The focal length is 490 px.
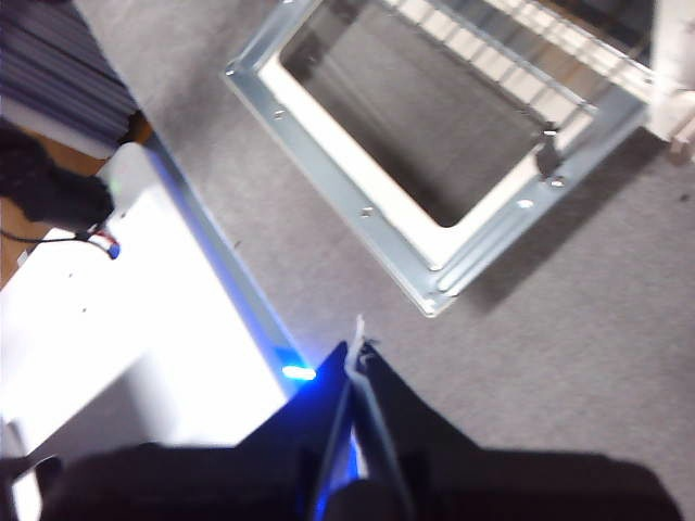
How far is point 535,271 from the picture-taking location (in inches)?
12.31

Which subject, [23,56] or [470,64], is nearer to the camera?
[470,64]

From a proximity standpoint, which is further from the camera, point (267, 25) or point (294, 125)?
point (267, 25)

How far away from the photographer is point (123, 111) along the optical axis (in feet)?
5.987

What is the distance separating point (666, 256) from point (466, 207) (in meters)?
0.122

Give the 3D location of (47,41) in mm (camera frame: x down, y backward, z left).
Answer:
(-666, -1499, 946)

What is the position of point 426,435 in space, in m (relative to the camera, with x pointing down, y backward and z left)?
(0.030, -0.083, -0.012)

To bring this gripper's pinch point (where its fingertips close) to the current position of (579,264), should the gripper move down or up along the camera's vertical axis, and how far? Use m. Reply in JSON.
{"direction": "up", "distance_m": 0.023}

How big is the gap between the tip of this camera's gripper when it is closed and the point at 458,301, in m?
0.210

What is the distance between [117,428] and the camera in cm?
45.3

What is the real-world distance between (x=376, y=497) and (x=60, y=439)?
52.6cm

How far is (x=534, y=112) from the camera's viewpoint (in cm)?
33.4

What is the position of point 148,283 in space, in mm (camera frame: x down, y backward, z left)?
(24, -472, 200)

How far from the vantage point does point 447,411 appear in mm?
321

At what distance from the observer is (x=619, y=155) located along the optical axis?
304 mm

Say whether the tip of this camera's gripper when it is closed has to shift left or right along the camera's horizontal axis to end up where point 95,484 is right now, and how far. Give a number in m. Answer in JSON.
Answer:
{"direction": "left", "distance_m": 0.028}

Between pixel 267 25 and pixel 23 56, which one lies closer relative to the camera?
pixel 267 25

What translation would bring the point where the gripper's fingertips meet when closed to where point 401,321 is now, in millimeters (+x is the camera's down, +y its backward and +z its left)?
(19, -215, -32)

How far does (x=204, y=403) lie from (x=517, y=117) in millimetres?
332

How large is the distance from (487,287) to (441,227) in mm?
54

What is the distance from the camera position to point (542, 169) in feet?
1.048

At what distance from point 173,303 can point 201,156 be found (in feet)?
0.473

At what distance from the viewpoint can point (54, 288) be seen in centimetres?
53.9

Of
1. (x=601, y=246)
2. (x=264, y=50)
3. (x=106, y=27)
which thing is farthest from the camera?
(x=106, y=27)

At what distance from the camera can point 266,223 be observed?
0.424 meters

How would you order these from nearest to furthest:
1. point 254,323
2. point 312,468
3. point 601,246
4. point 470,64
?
point 312,468, point 601,246, point 470,64, point 254,323

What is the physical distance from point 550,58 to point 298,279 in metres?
0.245
